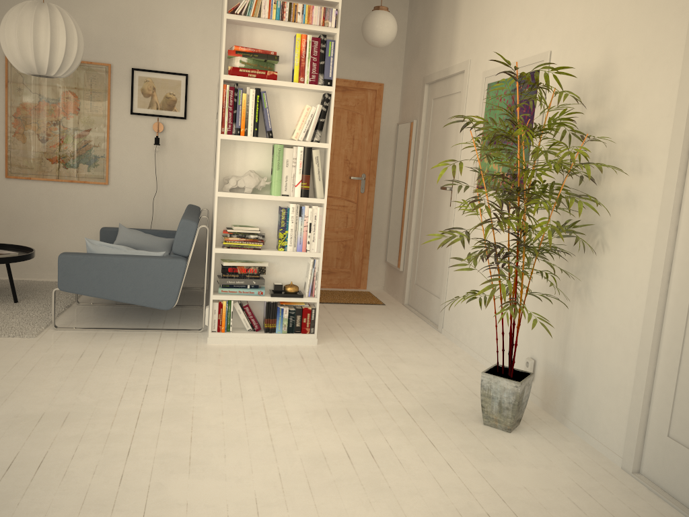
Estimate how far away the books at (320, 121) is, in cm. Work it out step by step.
Edge pixels: (329, 93), (315, 142)
True size ≈ 33.2 cm
Size in pixels = √((329 − 315)² + (142 − 93)²) = 51 px
Focal length ≈ 600 px
Depth = focal length × true size ÷ size in pixels = 600 × 33.2 ÷ 51 = 390.6 cm
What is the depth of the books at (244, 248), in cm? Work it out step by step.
Edge pixels: (221, 247), (261, 248)
True size ≈ 25.7 cm
Size in pixels = √((261 − 221)² + (248 − 247)²) = 40 px
Depth = focal length × true size ÷ size in pixels = 600 × 25.7 ÷ 40 = 385.5 cm
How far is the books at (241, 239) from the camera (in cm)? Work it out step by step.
Edge pixels: (223, 238), (264, 241)
True size ≈ 27.0 cm
Size in pixels = √((264 − 223)² + (241 − 238)²) = 41 px
Depth = focal length × true size ÷ size in pixels = 600 × 27.0 ÷ 41 = 395.1 cm
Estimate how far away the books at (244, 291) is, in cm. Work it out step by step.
Edge pixels: (218, 290), (264, 290)
True size ≈ 31.0 cm
Size in pixels = 264 − 218 = 46 px
Depth = focal length × true size ÷ size in pixels = 600 × 31.0 ÷ 46 = 404.3 cm
